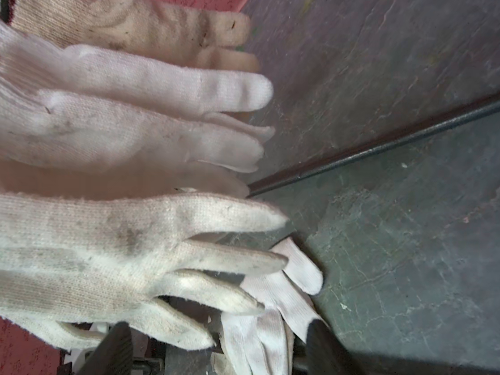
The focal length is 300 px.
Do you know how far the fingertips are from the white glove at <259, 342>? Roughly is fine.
Estimated at 10 inches.
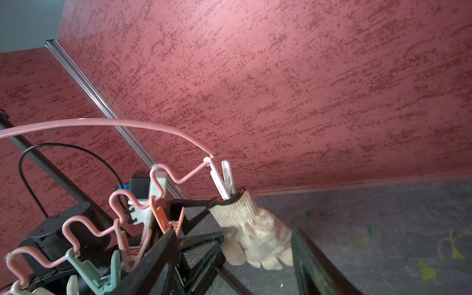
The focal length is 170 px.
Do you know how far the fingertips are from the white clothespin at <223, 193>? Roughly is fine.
Estimated at 6 inches.
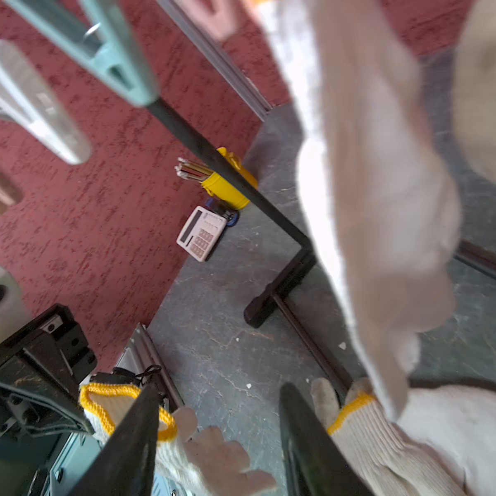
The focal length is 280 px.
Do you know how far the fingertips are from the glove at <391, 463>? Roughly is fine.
Estimated at 9 inches.
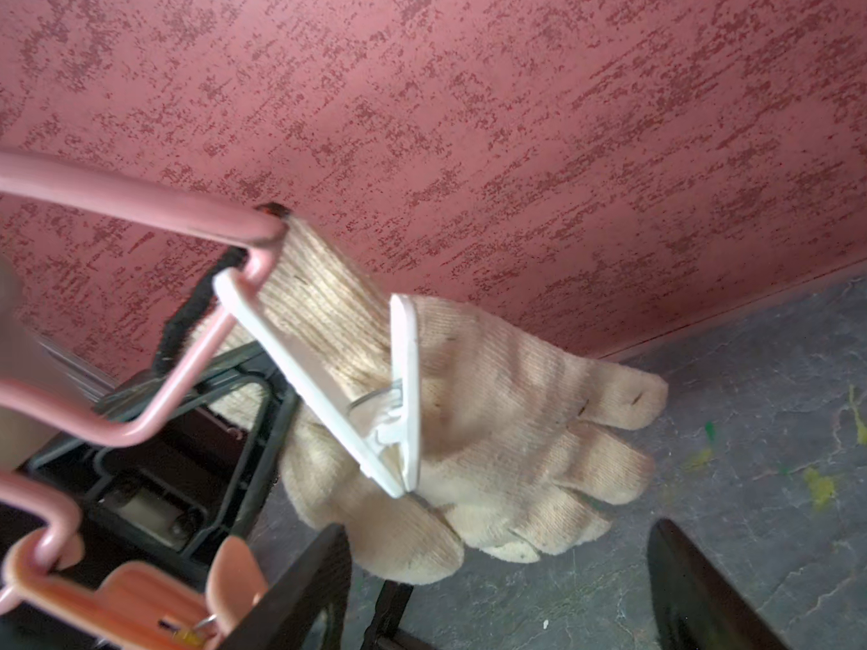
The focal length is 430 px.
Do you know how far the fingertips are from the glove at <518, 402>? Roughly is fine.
Estimated at 3 inches.
